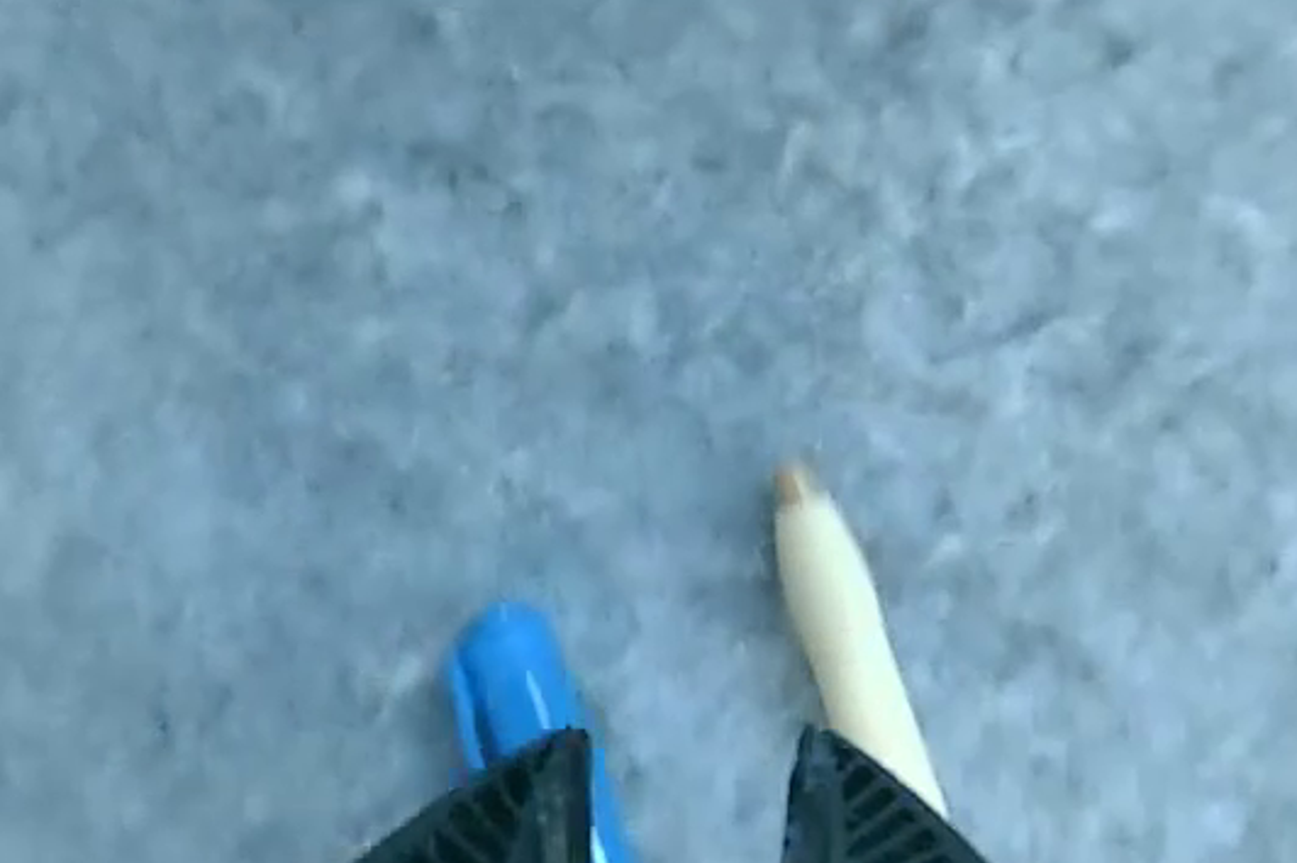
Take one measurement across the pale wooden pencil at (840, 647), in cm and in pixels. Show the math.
Actual size ≈ 1.0 cm
Opposite edges: (809, 658), (885, 633)
Size in pixels = √((885 - 809)² + (658 - 633)²) = 80 px
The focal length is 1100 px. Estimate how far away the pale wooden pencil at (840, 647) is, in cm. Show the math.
Depth = focal length × actual size / size in pixels = 1100 × 1.0 / 80 = 13.8 cm
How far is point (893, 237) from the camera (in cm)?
14.2
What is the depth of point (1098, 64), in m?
0.140
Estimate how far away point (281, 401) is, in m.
0.145
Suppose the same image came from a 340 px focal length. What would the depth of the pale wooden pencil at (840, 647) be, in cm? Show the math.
Depth = focal length × actual size / size in pixels = 340 × 1.0 / 80 = 4.2 cm
